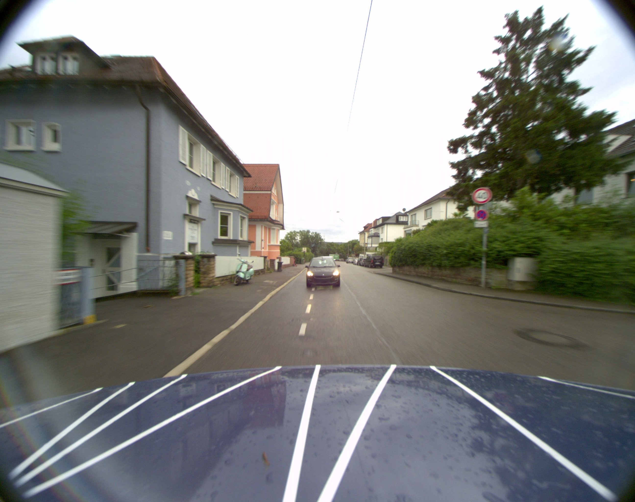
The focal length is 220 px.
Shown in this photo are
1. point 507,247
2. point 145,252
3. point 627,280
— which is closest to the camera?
point 627,280

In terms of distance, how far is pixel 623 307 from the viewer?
5.74m

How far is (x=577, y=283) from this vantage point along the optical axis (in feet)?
20.7

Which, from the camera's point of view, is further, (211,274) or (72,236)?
(211,274)

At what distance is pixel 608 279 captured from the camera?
18.9ft

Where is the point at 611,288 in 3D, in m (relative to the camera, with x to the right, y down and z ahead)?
(7.61, 0.90, 5.79)

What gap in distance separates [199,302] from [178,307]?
764mm

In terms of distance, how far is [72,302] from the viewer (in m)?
3.97

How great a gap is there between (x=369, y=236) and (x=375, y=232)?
145 inches

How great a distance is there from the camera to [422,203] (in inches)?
1739

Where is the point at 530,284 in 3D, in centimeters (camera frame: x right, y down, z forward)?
(736, 106, 775)

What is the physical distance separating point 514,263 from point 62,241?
1204 cm

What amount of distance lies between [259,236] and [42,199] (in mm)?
20295

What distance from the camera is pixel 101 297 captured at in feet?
28.8

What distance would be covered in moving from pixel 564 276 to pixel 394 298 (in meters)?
4.82

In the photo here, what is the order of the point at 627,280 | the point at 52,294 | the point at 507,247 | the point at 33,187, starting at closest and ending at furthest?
the point at 33,187
the point at 52,294
the point at 627,280
the point at 507,247

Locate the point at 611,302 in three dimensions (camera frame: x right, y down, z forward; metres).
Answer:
(7.75, 1.29, 5.89)

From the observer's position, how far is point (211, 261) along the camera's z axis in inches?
347

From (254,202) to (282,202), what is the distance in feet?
26.3

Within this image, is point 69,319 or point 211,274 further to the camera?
point 211,274

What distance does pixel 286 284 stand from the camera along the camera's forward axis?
487 inches

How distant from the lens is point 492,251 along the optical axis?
26.6 ft

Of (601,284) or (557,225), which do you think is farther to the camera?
(557,225)
